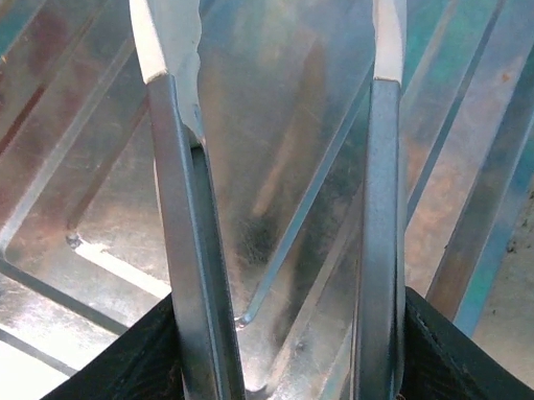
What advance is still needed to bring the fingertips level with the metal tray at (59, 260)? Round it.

6 centimeters

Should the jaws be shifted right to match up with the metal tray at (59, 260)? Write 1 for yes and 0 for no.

0

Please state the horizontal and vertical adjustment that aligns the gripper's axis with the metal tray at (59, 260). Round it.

10 centimeters left; 4 centimeters down

